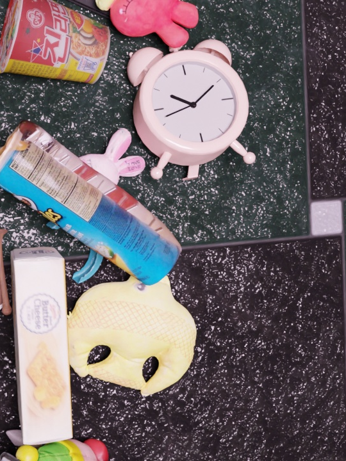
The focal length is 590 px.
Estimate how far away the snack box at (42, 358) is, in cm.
68.4
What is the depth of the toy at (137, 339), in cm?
72.4
